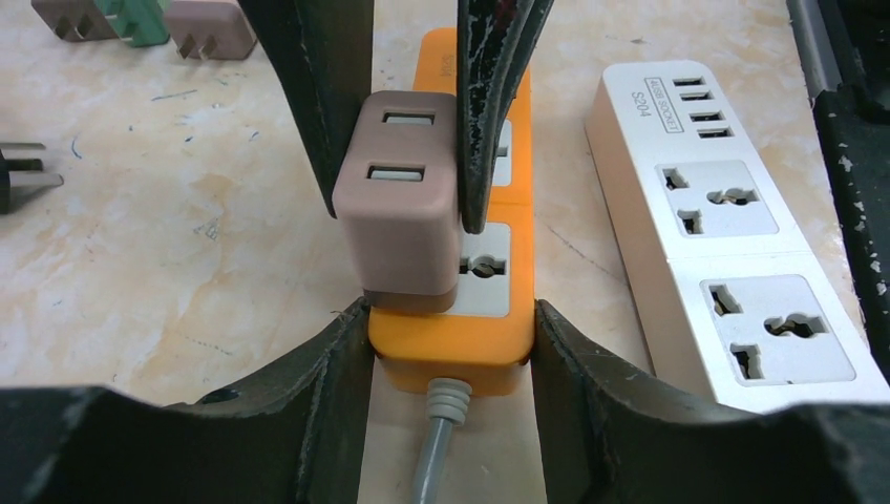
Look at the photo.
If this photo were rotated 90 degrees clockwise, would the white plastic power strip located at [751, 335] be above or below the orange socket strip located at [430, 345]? Below.
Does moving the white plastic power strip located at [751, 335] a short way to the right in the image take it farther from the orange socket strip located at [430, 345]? Yes.
